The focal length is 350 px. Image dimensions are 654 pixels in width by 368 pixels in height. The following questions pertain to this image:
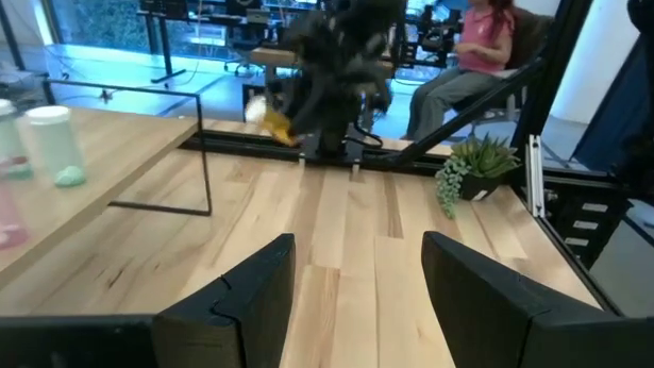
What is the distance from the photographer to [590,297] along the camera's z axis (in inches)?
16.91

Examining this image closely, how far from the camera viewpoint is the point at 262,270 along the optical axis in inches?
3.03

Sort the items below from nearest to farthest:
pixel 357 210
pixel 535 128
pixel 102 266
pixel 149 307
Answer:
1. pixel 149 307
2. pixel 102 266
3. pixel 357 210
4. pixel 535 128

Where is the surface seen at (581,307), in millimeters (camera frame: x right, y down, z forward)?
(45, 22, 60)

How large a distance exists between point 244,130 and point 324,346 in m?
0.589

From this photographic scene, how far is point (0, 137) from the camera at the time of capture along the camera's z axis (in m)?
0.280

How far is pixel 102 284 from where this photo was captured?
38.6 centimetres

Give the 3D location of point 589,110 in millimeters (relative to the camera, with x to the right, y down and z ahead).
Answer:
(2603, -732, 3389)

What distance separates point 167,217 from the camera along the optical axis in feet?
1.666

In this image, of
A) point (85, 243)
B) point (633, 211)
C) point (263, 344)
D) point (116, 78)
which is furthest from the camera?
point (116, 78)

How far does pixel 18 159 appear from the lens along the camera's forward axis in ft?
0.956

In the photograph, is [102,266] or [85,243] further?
[85,243]

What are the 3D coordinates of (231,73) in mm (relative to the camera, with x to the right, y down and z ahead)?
(-1102, -1266, 3969)

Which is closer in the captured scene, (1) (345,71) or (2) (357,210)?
(1) (345,71)

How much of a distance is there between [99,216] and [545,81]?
0.746m

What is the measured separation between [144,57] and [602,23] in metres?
4.765

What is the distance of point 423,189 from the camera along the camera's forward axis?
0.647m

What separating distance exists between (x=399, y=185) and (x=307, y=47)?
34.6 cm

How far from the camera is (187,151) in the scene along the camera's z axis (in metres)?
0.707

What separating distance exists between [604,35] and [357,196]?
152.35 inches

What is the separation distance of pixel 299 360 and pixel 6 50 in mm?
4710

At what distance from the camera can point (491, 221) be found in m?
0.568
